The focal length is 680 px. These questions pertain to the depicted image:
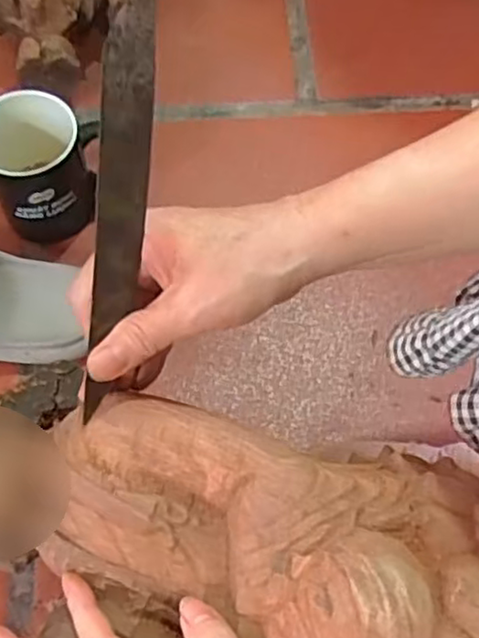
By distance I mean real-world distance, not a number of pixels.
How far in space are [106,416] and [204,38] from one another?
1.581 ft

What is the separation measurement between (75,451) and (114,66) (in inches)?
6.95

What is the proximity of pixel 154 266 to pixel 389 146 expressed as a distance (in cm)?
42.9

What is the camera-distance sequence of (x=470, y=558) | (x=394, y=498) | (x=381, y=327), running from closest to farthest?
(x=470, y=558), (x=394, y=498), (x=381, y=327)

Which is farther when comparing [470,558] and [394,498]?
[394,498]

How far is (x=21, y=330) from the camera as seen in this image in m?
0.526

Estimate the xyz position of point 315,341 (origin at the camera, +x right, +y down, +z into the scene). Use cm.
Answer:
(6.3, 1.9, 56.6)

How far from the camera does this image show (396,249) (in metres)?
0.323

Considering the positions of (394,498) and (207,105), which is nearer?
(394,498)

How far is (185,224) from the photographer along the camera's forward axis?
30.8cm

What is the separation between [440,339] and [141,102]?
0.170m

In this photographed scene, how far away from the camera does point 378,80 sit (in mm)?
879

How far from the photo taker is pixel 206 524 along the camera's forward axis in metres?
0.327

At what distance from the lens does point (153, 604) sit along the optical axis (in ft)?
1.127

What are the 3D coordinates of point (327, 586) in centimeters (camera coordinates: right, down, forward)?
(3.6, 10.9, 27.0)

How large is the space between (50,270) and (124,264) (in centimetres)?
27.1

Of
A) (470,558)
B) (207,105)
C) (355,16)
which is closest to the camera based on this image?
(470,558)

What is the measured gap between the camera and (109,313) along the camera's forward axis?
1.015 ft

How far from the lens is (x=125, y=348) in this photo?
1.017 ft

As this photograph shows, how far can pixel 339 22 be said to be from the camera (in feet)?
2.738

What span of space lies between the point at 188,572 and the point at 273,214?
17.9 cm

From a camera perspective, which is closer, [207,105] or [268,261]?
[268,261]

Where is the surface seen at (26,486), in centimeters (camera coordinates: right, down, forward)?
(-10.8, 8.5, 33.3)
